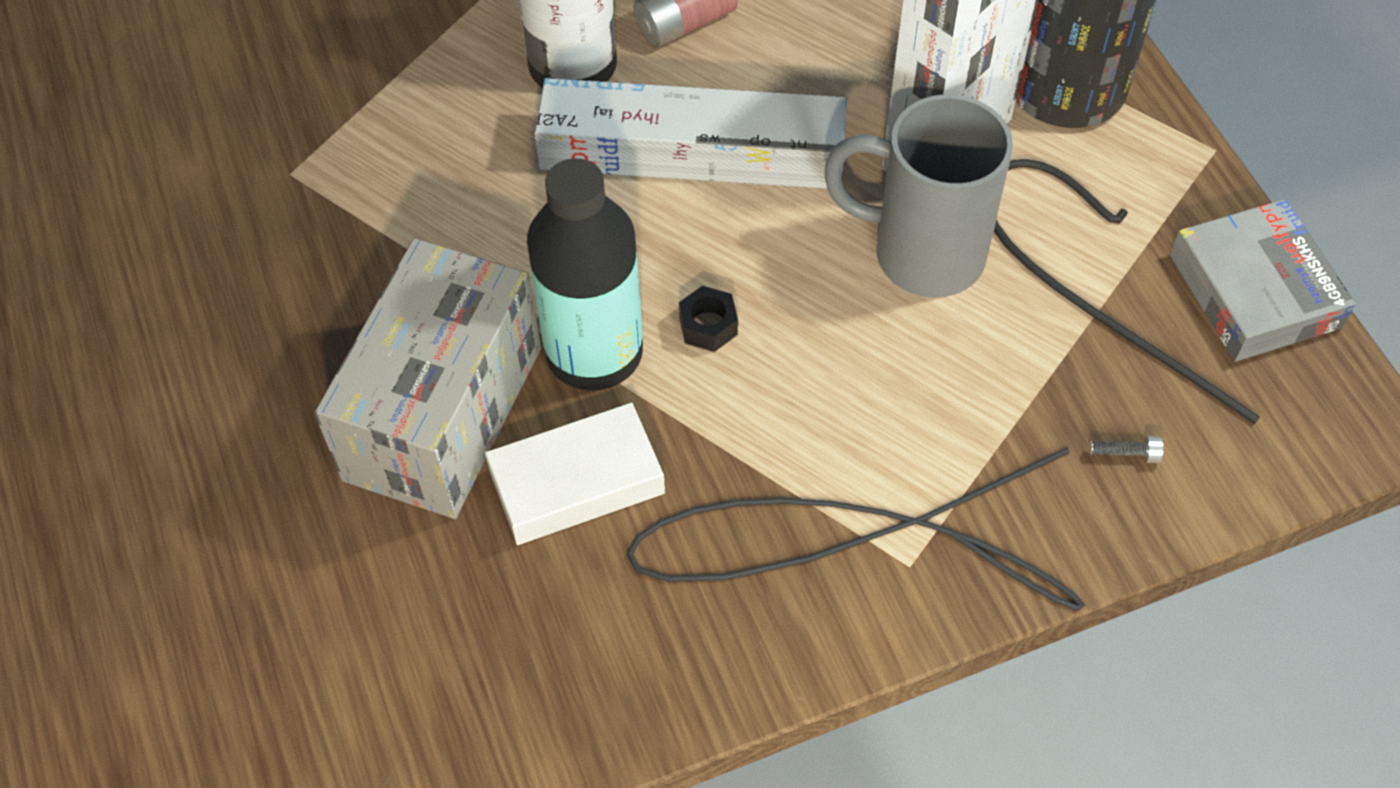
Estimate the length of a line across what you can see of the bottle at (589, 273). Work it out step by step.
True span ≈ 5.5 cm
Edges: (533, 279), (637, 268)
Span in pixels = sqrt((637 - 533)^2 + (279 - 268)^2) = 105 px
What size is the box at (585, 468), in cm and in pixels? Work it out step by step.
True span ≈ 8.7 cm
Edges: (500, 499), (650, 446)
Span in pixels = sqrt((650 - 500)^2 + (499 - 446)^2) = 159 px
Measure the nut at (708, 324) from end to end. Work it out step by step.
True span ≈ 3.8 cm
Edges: (708, 287), (708, 350)
Span in pixels = 350 - 287 = 63 px
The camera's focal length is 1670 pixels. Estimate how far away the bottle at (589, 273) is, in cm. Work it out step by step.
Distance = focal length * true span / span in pixels = 1670 * 5.5 / 105 = 87.5 cm
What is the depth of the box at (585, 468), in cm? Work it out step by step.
Distance = focal length * true span / span in pixels = 1670 * 8.7 / 159 = 91.4 cm
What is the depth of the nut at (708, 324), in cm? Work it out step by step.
Distance = focal length * true span / span in pixels = 1670 * 3.8 / 63 = 100.7 cm
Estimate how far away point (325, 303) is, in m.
0.999
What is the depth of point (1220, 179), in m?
1.042
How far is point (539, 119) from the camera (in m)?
1.024
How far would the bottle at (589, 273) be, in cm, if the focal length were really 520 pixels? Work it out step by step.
Distance = focal length * true span / span in pixels = 520 * 5.5 / 105 = 27.2 cm
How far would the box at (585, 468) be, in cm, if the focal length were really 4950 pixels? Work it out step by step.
Distance = focal length * true span / span in pixels = 4950 * 8.7 / 159 = 270.8 cm
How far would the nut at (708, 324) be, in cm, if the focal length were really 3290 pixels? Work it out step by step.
Distance = focal length * true span / span in pixels = 3290 * 3.8 / 63 = 198.4 cm
